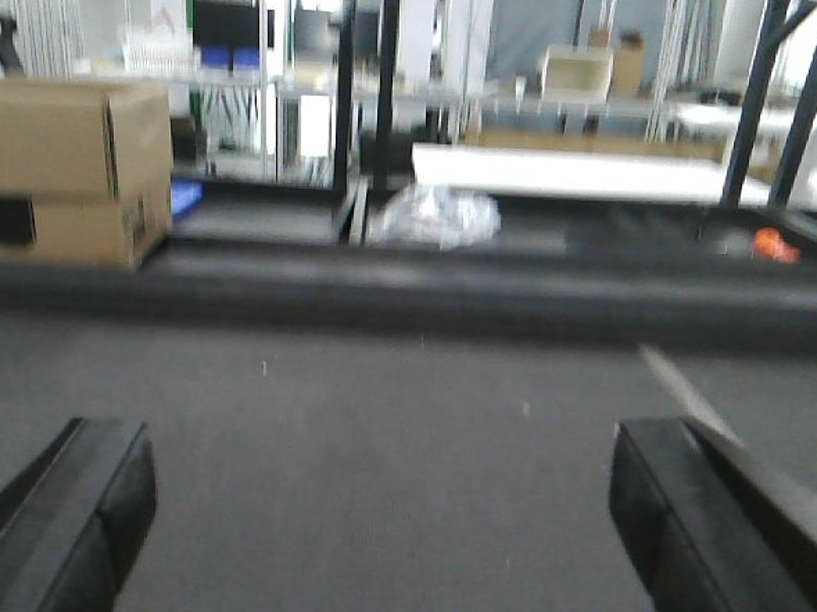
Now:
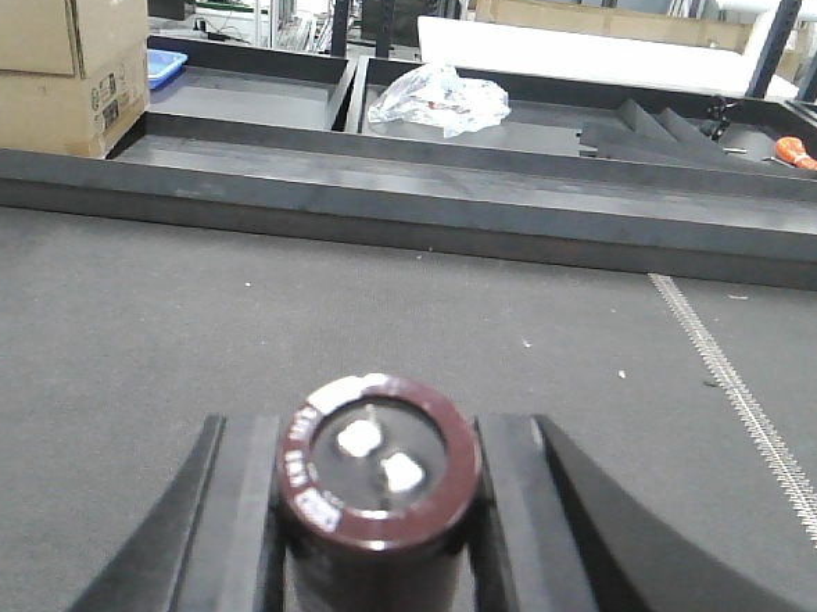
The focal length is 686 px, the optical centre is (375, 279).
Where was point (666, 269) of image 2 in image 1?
[653, 342]
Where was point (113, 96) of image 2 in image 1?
[141, 218]
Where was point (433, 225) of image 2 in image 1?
[432, 310]
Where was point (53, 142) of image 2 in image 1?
[89, 253]
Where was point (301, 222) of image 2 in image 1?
[311, 314]
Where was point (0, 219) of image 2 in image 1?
[39, 324]
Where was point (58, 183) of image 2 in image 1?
[92, 289]
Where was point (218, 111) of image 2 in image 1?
[232, 236]
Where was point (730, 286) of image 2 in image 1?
[714, 355]
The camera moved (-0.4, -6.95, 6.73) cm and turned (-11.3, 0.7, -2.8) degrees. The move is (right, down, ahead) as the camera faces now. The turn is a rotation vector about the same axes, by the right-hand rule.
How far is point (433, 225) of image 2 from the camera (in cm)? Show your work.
Same point in image 1: (432, 310)
Lens distortion: small
With the camera's turn undone = (432, 310) rotated by (11.3, -0.7, 2.8) degrees = (426, 177)
Parallax in y = 177 - 225 = -48 px
Pixels from centre = 177 - 279 = -102 px
Depth = (focal length * move down - pixels from centre * move ahead) / parallax = (686 * (-6.95) - (-102) * 6.73) / (-48) = (-4767.7 - (-686.46)) / (-48) = -4081.24 / (-48) = 85.0 cm
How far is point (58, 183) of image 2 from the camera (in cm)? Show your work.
Same point in image 1: (92, 289)
Lens distortion: small
With the camera's turn undone = (92, 289) rotated by (11.3, -0.7, 2.8) degrees = (80, 137)
Parallax in y = 137 - 183 = -46 px
Pixels from centre = 137 - 279 = -142 px
Depth = (focal length * move down - pixels from centre * move ahead) / parallax = (686 * (-6.95) - (-142) * 6.73) / (-46) = (-4767.7 - (-955.66)) / (-46) = -3812.04 / (-46) = 82.9 cm
